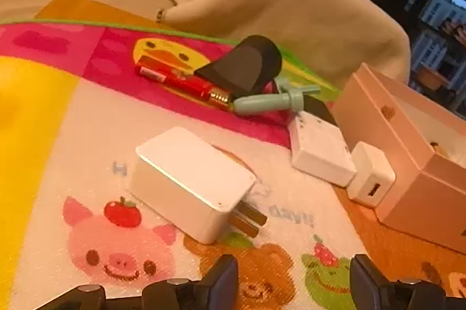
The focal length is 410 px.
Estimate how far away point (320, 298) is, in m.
0.197
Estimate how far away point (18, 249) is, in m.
0.126
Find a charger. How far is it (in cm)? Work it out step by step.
Pixel: (195, 184)
Edges: (137, 148), (258, 229)
Size in pixels = √((258 - 137)² + (229 - 148)²) = 146 px
True size ≈ 7.0 cm
Depth = focal length × true size / size in pixels = 410 × 7.0 / 146 = 19.7 cm
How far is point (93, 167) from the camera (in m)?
0.185
